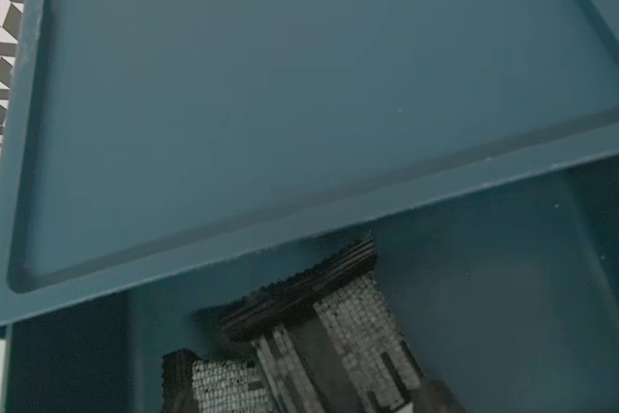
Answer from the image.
Getting the TCP in line with the top drawer at (335, 29) takes one centimetre right and six centimetres up.
Measured along the approach axis, the fingertips are short of the top drawer at (335, 29) by seven centimetres.
